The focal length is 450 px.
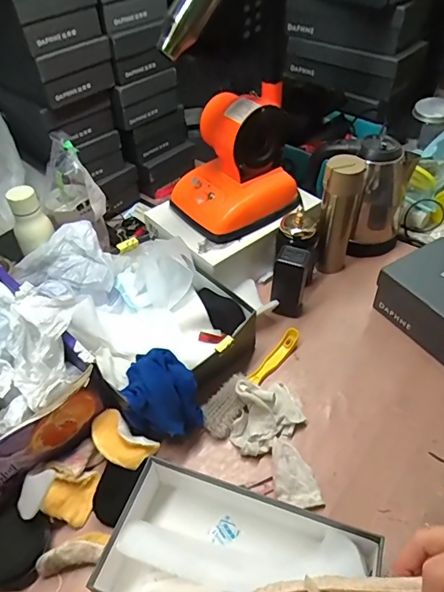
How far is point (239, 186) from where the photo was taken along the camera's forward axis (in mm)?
831

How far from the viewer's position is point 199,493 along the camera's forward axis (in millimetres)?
624

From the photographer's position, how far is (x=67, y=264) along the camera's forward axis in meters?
0.779

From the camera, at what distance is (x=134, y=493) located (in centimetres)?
56.1

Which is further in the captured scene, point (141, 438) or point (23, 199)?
point (23, 199)

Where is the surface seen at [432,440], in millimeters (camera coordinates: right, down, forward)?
(315, 216, 668)

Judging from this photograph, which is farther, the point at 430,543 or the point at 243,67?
the point at 243,67

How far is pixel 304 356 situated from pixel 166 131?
0.650 metres

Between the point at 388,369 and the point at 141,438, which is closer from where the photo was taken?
the point at 141,438

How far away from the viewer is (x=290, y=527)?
23.29 inches

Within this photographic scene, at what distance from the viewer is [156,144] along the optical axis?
3.526 feet

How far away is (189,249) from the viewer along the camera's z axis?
81.9 centimetres

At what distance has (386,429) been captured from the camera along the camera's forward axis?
0.686 m

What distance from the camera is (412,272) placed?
0.764 m

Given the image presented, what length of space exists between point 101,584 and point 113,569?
1.8 centimetres

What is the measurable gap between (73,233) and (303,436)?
0.511m

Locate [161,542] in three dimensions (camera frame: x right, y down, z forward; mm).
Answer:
(-73, 300, 546)

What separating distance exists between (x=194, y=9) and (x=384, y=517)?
0.719 metres

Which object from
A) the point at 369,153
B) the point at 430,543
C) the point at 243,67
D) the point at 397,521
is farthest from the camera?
the point at 243,67

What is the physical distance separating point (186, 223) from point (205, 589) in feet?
1.991

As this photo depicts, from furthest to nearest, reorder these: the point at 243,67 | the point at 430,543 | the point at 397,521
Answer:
the point at 243,67 > the point at 397,521 > the point at 430,543

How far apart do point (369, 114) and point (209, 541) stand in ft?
3.153

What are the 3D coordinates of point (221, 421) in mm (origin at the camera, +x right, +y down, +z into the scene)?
(-1, 189, 675)
